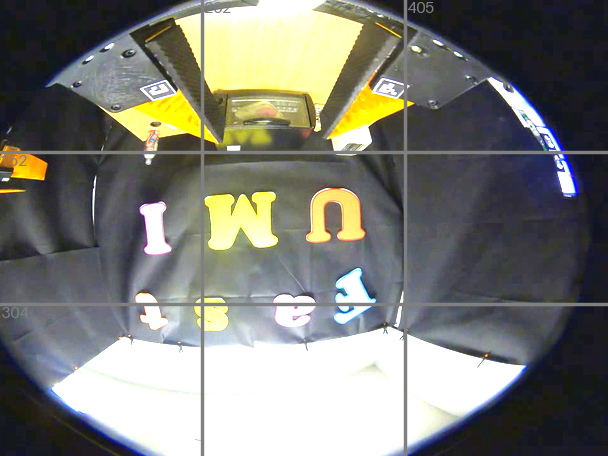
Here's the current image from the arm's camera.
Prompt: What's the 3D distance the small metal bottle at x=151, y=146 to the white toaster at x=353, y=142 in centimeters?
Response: about 80.4 centimetres

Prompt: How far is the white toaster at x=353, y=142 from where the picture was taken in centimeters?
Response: about 71.0 centimetres

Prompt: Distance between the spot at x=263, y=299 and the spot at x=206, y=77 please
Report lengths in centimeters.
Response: about 108.8 centimetres

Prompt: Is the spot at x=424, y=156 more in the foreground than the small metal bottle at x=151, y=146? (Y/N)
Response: N

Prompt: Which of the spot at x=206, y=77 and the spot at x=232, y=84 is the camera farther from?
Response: the spot at x=232, y=84

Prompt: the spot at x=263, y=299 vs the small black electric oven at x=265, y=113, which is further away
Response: the spot at x=263, y=299

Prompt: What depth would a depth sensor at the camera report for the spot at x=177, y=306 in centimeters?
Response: about 84.2 centimetres

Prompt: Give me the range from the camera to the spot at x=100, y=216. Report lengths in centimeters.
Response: about 66.9 centimetres

